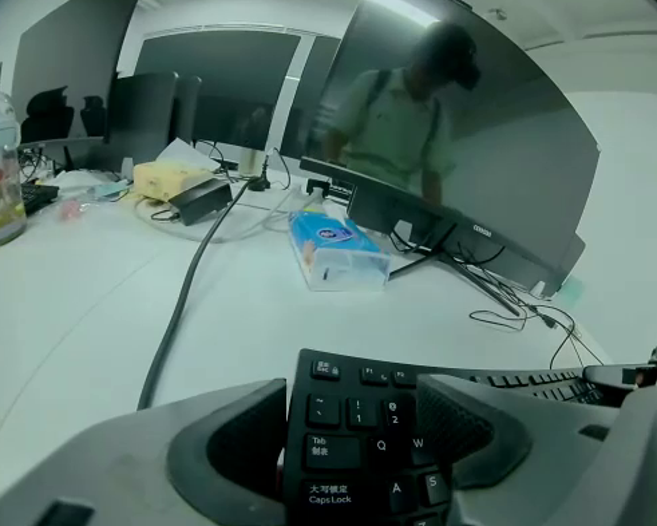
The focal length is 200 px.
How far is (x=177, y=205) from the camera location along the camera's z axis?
0.24 meters

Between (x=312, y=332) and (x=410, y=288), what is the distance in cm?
16.8

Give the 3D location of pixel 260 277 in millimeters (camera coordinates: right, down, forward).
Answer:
(-71, 15, 206)

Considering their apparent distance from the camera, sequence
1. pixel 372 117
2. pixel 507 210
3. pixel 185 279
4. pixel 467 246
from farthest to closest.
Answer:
pixel 467 246
pixel 507 210
pixel 372 117
pixel 185 279

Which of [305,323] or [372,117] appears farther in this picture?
[372,117]

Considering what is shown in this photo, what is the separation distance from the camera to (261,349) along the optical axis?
13.6 cm

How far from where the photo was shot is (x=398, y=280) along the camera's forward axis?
27.9cm

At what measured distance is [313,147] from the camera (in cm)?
23.6

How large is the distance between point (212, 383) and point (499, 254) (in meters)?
0.60

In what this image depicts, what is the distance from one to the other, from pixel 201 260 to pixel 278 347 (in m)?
0.13

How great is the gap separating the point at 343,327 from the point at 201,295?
5.09 inches

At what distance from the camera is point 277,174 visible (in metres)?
0.69

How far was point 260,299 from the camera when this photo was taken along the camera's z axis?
0.18 m

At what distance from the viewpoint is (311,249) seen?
200 mm

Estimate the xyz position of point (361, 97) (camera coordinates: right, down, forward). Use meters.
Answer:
(0.036, -0.207, 0.212)

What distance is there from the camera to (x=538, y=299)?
45.3 cm

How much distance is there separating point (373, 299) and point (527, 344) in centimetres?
27.7

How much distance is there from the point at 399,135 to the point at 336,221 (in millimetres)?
139

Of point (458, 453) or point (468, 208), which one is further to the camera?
point (468, 208)

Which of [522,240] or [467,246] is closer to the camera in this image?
[522,240]

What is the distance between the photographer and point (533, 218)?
26.6 cm

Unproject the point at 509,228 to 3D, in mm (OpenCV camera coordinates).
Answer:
(313, -68, 274)

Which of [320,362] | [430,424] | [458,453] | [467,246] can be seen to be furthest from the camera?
[467,246]
